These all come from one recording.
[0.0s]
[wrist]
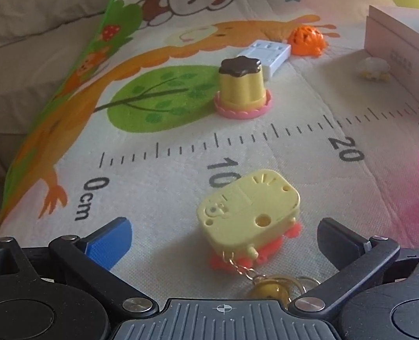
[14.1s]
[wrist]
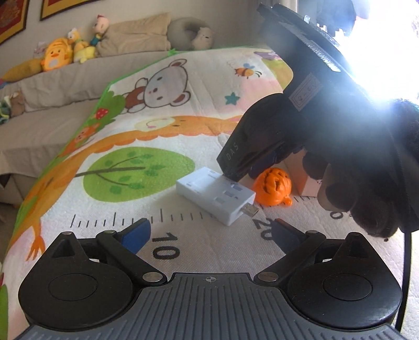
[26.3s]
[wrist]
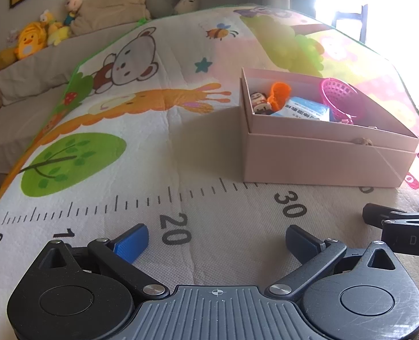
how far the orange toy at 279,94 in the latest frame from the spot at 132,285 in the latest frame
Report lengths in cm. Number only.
32.9

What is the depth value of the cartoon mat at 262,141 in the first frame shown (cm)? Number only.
23.5

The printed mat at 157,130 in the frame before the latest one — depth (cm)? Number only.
38.6

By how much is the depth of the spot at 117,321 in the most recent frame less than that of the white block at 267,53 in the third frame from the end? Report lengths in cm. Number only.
27.9

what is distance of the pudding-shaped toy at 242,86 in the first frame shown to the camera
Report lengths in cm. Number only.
24.7

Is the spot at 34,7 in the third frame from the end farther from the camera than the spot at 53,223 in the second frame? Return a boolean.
true

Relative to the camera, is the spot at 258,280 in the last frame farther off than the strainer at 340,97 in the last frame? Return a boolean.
false

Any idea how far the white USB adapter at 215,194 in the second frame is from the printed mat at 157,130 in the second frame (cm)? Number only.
24.5

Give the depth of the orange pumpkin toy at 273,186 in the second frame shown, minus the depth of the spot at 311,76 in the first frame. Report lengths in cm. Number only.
-10.2

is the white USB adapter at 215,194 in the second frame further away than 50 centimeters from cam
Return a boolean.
false

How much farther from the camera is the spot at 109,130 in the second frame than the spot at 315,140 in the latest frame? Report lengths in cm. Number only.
27.0

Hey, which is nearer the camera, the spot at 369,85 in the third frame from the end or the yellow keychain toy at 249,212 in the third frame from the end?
yellow keychain toy at 249,212 in the third frame from the end

